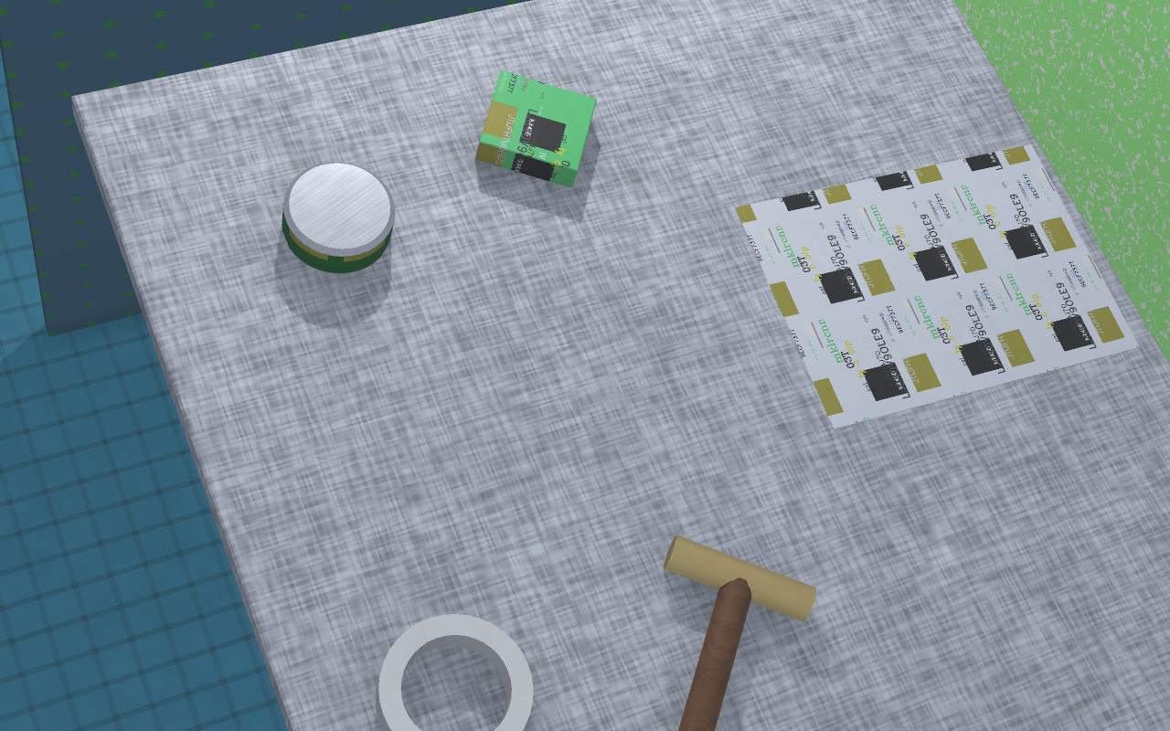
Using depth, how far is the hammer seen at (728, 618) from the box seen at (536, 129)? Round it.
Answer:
Roughly 0.4 metres
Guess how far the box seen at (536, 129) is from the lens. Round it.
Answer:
Roughly 1.4 metres
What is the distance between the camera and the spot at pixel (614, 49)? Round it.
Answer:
Roughly 1.5 metres
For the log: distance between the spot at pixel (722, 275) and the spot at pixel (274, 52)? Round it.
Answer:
Roughly 0.7 metres
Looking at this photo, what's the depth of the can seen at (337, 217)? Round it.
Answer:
Roughly 1.3 metres
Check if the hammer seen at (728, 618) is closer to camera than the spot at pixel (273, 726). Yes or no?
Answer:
Yes
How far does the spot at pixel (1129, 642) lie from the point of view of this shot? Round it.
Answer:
Roughly 1.3 metres
